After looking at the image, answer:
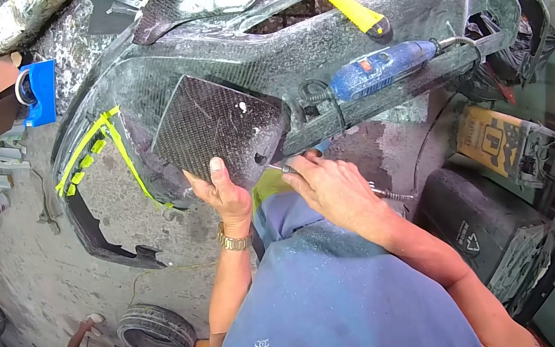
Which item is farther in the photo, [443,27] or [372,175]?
[372,175]

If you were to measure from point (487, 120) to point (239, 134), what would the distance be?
4.766ft

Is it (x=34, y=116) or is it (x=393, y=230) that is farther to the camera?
(x=34, y=116)

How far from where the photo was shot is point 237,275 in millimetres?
374

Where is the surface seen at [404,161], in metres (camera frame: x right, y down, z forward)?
(0.771, -0.064, 1.458)

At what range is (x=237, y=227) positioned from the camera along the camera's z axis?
365mm

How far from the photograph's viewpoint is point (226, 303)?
0.371 m

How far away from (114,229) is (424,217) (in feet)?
6.655

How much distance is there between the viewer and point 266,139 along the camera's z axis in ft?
1.128

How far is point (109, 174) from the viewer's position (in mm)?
1370

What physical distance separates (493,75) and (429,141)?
2.047 feet

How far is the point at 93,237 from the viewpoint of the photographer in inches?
24.68

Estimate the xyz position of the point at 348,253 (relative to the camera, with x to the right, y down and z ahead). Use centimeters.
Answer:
(10.0, 11.1, 34.6)

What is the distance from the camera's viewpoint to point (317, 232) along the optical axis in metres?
0.402

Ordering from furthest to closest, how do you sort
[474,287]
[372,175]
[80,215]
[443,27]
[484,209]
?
[372,175]
[484,209]
[80,215]
[443,27]
[474,287]

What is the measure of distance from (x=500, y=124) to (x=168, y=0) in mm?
1500

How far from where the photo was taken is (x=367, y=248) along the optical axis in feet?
1.135

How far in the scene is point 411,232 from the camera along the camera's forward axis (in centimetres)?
31.4

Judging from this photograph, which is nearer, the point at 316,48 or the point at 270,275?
the point at 316,48

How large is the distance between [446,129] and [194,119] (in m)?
1.644

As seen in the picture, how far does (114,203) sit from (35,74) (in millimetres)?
1246

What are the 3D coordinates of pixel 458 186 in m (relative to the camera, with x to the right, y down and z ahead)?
(1.042, 0.092, 1.247)

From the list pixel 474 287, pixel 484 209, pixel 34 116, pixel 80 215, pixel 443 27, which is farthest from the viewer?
pixel 484 209
